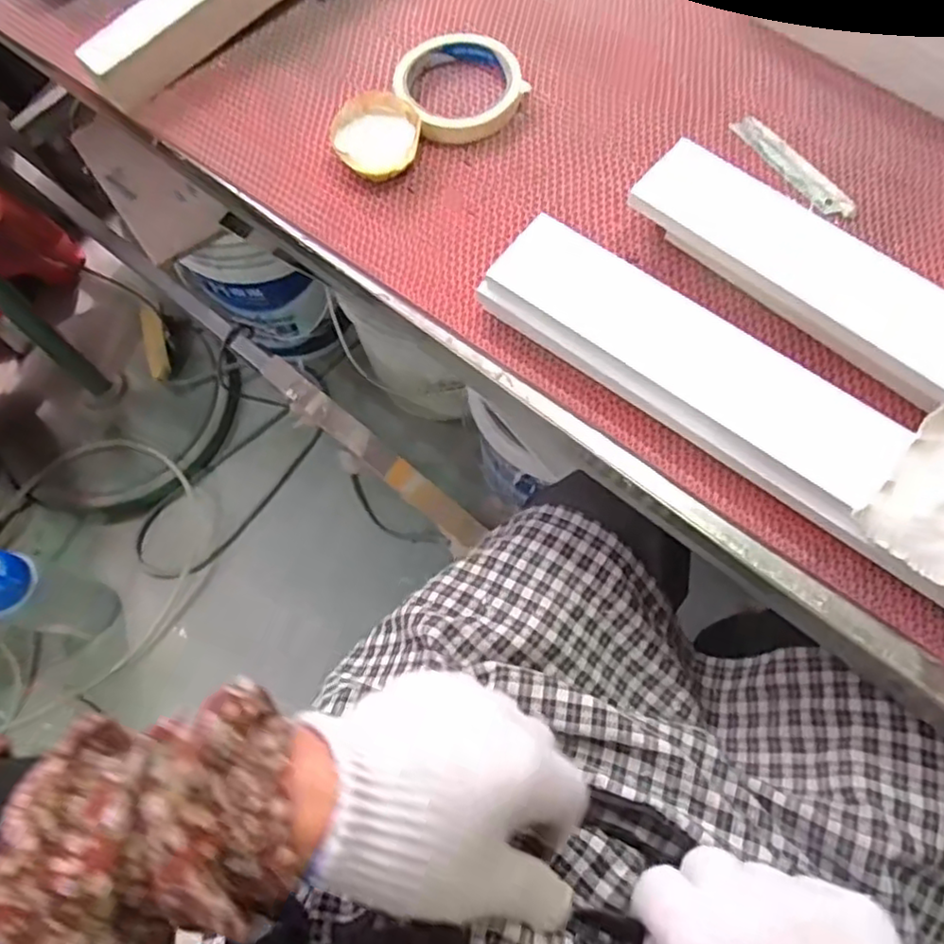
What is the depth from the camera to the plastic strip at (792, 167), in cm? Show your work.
Edge pixels: (739, 119), (848, 219)
True size parallel to the image plane ~ 10.6 cm
Size in pixels = sqrt((848 - 739)**2 + (219 - 119)**2) = 148 px
Focal length ~ 670 px
Depth = focal length * true size / size in pixels = 670 * 10.6 / 148 = 48.0 cm
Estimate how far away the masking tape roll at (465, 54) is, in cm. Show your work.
Edge pixels: (391, 89), (531, 89)
True size parallel to the image plane ~ 10.5 cm
Size in pixels = 531 - 391 = 140 px
Depth = focal length * true size / size in pixels = 670 * 10.5 / 140 = 50.2 cm
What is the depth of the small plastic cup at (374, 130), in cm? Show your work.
Edge pixels: (328, 134), (420, 134)
True size parallel to the image plane ~ 6.7 cm
Size in pixels = 420 - 328 = 92 px
Depth = focal length * true size / size in pixels = 670 * 6.7 / 92 = 48.8 cm
